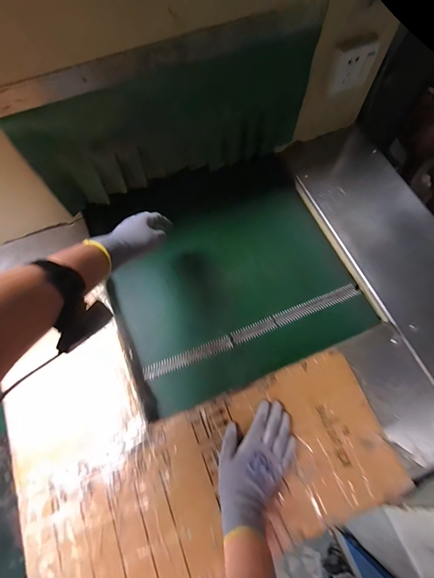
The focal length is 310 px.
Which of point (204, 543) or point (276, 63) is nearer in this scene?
point (204, 543)

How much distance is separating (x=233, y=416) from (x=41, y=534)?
1.138 feet

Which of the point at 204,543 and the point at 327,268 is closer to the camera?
the point at 204,543

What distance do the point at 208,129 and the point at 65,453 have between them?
2.211 ft

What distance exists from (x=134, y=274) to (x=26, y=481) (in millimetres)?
415

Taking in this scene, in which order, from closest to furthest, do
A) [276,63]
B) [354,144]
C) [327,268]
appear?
[276,63]
[327,268]
[354,144]

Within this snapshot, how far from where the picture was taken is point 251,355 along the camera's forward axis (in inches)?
23.74

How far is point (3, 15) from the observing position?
454 millimetres

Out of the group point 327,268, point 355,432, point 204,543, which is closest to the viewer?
point 204,543

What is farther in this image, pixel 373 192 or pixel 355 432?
pixel 373 192

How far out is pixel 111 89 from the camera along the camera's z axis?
18.81 inches

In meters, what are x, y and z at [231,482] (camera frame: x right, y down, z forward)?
(0.021, 0.289, 0.457)

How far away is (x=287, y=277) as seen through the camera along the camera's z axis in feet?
2.312

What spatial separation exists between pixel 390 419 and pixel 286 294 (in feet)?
1.004

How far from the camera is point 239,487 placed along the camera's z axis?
45.2 centimetres

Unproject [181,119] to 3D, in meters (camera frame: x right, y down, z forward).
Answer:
(-0.068, -0.330, 0.593)

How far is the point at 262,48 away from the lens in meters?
0.552

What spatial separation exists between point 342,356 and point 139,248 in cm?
41.0

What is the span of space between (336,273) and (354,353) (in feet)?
0.615

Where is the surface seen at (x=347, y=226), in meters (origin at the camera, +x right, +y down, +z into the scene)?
(0.316, -0.151, 0.737)

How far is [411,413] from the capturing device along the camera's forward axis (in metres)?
0.562

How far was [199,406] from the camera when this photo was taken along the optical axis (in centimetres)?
54.4

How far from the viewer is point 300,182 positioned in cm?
75.8
